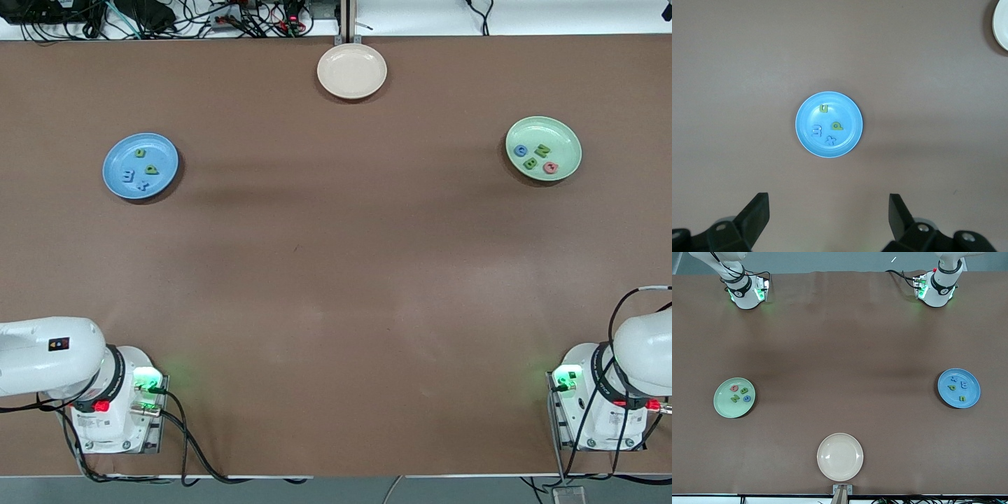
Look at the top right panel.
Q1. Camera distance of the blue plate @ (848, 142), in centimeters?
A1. 62.7

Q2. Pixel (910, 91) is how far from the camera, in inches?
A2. 24.5

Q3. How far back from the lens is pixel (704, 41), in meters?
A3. 0.591

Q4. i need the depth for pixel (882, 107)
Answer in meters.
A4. 0.627

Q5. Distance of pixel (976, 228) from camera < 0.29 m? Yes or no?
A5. No.

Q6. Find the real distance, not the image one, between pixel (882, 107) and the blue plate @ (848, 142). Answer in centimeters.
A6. 15.0

